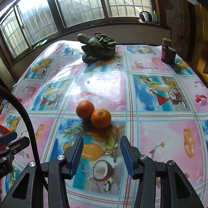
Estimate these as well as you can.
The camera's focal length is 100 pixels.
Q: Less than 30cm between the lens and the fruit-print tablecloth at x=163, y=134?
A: yes
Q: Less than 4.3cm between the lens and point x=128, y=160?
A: no
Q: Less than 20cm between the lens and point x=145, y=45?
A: no
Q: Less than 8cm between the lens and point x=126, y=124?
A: no
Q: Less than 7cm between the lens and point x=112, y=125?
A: no
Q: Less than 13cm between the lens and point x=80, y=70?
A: no
